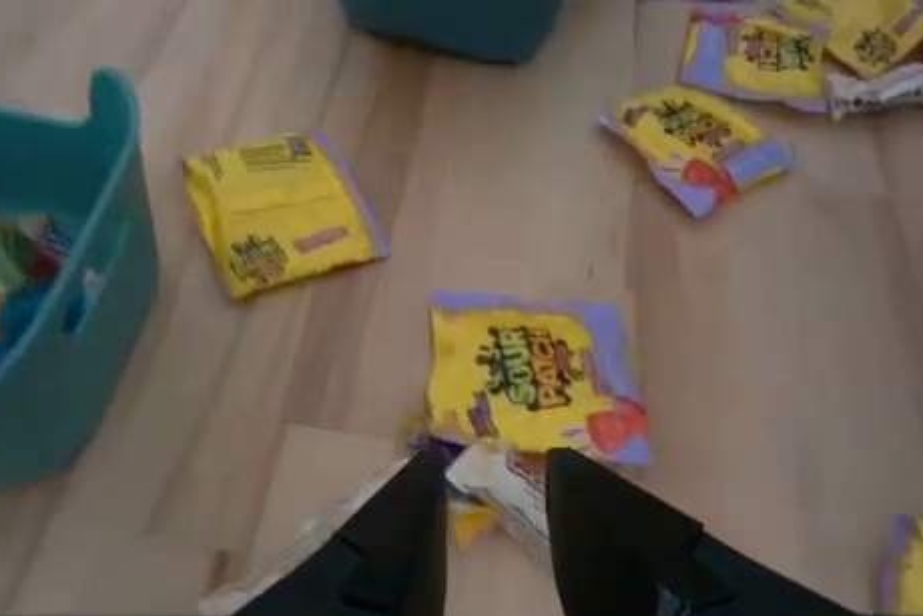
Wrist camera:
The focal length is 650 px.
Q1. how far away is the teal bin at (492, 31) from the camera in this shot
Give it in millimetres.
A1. 331 mm.

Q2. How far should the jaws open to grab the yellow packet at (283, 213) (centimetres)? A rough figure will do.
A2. 7 cm.

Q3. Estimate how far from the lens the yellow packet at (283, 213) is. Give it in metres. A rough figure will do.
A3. 0.28 m.

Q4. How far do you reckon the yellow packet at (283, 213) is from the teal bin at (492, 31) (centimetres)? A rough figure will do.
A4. 15 cm.

